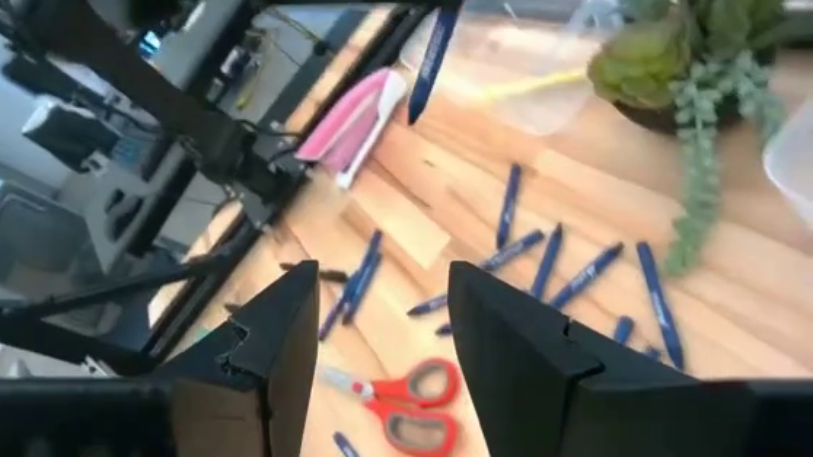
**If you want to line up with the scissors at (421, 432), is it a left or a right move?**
Right.

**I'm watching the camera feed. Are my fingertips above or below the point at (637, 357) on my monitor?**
Above.

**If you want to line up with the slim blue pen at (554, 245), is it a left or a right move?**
Right.

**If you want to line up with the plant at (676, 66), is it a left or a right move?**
Right.

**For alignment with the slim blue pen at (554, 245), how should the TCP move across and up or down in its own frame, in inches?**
Right 6.3 in, then down 4.5 in.

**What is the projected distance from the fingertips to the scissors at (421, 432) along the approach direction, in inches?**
7.6 in.

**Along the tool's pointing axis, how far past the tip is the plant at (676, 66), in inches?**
8.7 in.

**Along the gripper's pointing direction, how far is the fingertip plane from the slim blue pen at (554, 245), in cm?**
24.8 cm.

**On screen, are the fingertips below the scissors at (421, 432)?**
No.

